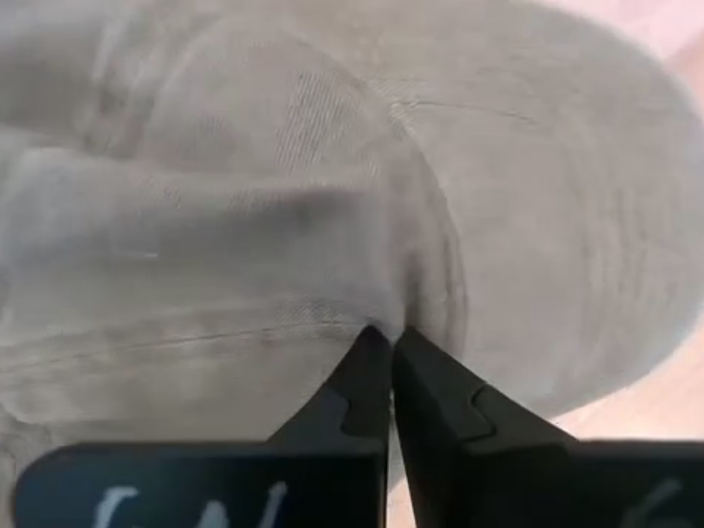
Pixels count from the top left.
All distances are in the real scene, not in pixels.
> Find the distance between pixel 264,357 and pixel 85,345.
46 mm
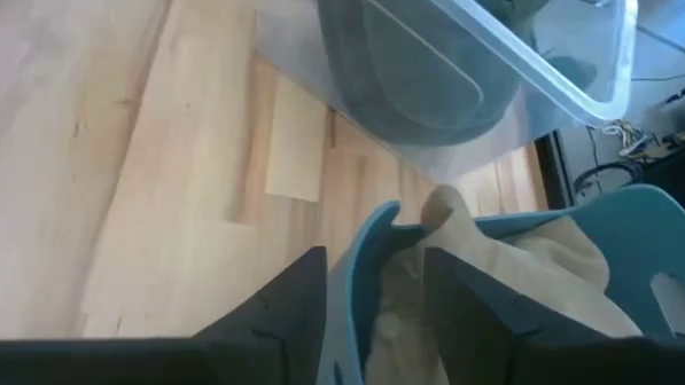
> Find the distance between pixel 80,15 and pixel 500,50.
286 mm
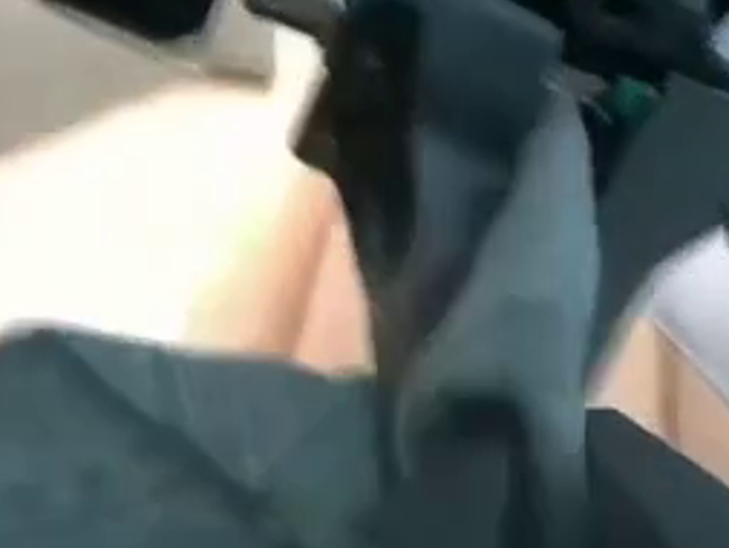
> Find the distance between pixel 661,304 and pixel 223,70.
200 mm
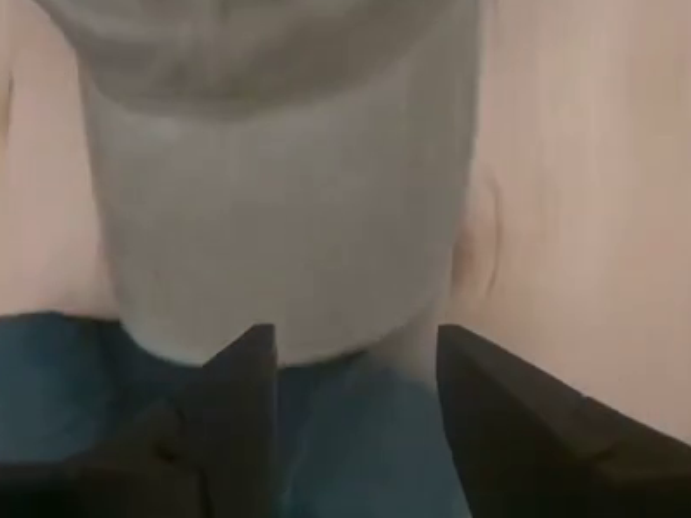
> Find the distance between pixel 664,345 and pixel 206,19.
178 mm
